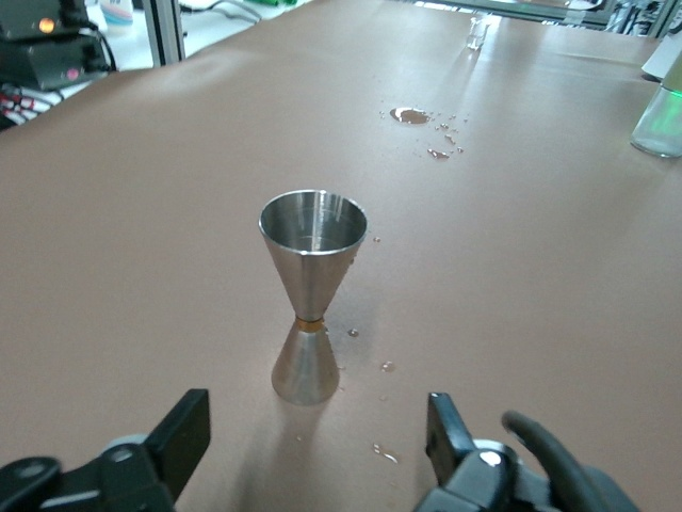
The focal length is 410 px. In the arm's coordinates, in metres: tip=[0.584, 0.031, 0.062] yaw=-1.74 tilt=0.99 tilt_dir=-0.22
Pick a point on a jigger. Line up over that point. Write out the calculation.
Jigger: pixel (313, 229)
Spot straight below the gripper: (314, 487)
Gap right in the image ~ -0.007 m
Gap up in the image ~ 0.077 m
Image right, in the arm's axes = (cos(yaw), sin(yaw)) = (cos(-1.74), sin(-1.74)) = (-0.168, -0.986)
Image up, in the arm's axes = (-sin(yaw), cos(yaw)) = (0.986, -0.168)
Move = gap right * image right + gap up * image up = -0.007 * (-0.168, -0.986) + 0.077 * (0.986, -0.168) = (0.077, -0.006) m
Goal = tip + move = (0.584, 0.031) + (0.077, -0.006) = (0.661, 0.025) m
Distance to move = sqrt(0.077**2 + (-0.006)**2) = 0.077 m
Lined up before moving (within 0.02 m)? 0.077 >= 0.02, so no
